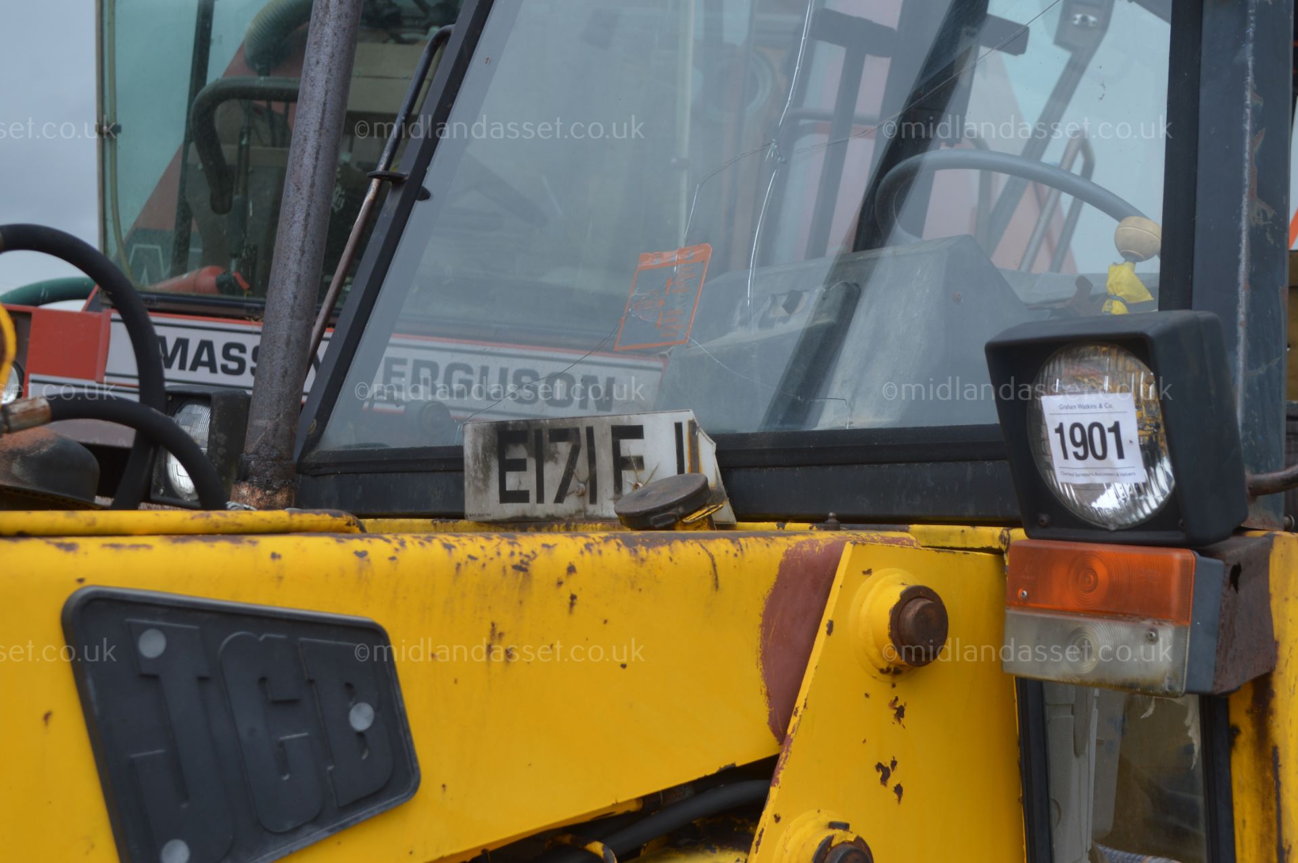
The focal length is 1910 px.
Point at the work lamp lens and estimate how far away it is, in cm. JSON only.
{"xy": [1101, 435], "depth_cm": 157.6}
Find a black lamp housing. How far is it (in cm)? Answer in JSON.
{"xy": [1182, 410], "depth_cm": 151.9}
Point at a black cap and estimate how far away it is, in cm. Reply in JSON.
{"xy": [664, 503], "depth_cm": 177.5}
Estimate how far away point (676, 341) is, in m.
2.08
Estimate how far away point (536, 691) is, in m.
1.52
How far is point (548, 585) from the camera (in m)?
1.54
